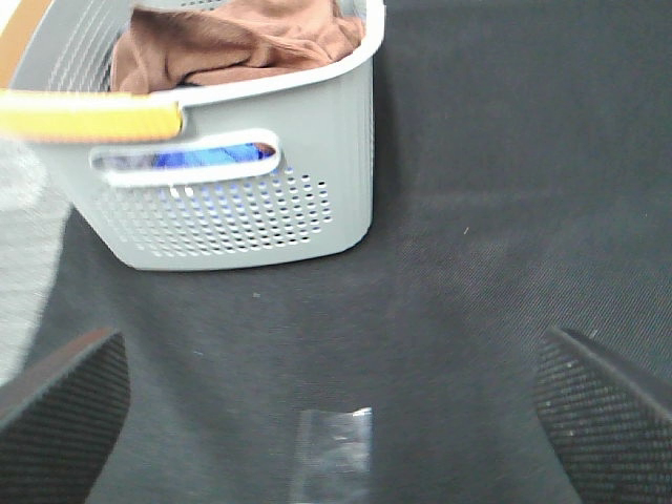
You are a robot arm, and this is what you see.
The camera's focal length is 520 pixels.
**Question:** If I poke the blue cloth at pixel <204, 159> on its left side, will it slide toward the centre of the photo?
**Answer:** Yes.

**Question:** If you ran np.fliplr on the photo, which side would the blue cloth at pixel <204, 159> appear on, right or left?
**Answer:** Right.

